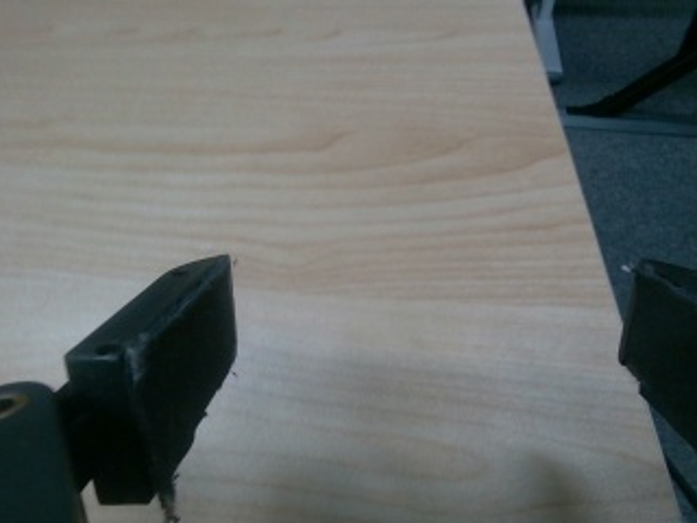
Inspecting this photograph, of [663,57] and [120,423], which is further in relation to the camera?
[663,57]

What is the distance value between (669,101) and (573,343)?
149.6cm

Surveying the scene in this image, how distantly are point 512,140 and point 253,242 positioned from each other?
114mm

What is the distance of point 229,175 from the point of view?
18.8 cm

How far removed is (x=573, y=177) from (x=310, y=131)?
10.9cm

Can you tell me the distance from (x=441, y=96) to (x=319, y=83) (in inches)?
2.34

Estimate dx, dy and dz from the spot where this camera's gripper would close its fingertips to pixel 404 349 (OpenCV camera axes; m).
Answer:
(-0.001, 0.019, 0.022)

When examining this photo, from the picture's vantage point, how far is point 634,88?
117.3cm

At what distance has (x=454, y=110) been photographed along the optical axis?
0.21m

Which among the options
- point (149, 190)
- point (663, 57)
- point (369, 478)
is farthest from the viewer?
point (663, 57)

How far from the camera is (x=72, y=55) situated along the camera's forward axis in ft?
0.86

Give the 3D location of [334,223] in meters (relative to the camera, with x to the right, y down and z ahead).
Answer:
(-0.005, -0.013, 0.168)

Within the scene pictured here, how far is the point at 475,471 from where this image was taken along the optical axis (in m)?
0.11

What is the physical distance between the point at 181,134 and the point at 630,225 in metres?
1.04

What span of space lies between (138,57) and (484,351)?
236mm

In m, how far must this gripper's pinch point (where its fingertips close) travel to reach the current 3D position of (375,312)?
0.03

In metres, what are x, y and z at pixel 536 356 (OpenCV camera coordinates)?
(0.053, 0.027, 0.130)

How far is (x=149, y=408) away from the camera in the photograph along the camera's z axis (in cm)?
6.7

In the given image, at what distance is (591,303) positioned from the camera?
140 mm

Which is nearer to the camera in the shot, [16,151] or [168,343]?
[168,343]

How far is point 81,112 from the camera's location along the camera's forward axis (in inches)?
8.83

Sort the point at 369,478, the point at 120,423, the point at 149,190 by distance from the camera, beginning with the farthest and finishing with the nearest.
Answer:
the point at 149,190 > the point at 369,478 > the point at 120,423

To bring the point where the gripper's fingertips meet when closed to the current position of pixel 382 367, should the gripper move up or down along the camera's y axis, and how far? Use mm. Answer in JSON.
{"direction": "down", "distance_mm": 23}

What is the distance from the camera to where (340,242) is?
0.530 ft

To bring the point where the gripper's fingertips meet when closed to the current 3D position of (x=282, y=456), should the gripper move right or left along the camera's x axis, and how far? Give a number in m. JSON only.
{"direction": "left", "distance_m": 0.033}

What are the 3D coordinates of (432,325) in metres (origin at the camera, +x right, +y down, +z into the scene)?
(0.025, 0.019, 0.138)

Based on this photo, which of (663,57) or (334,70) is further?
(663,57)
